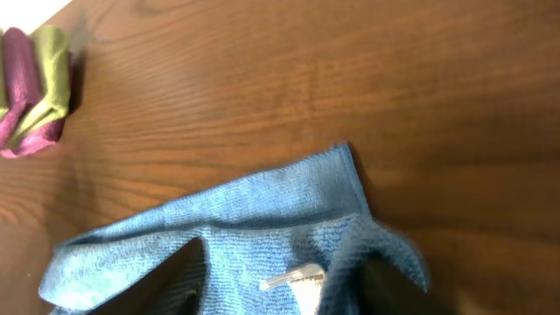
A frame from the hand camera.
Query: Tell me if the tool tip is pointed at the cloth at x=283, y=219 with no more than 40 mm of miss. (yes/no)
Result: Yes
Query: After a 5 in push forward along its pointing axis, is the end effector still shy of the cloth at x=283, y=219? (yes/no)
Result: No
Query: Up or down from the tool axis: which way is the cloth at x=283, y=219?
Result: Down
